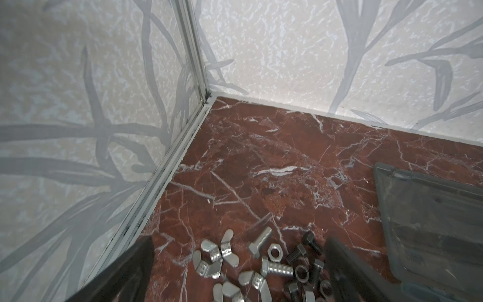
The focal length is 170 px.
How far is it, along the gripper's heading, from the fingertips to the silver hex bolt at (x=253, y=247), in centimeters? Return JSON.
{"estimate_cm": 11.6}
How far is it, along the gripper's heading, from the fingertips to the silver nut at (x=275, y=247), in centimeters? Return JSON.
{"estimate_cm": 12.2}
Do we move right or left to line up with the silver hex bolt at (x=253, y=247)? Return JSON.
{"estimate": "right"}
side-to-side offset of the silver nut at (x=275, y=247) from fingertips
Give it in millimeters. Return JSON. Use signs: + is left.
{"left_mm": -60}
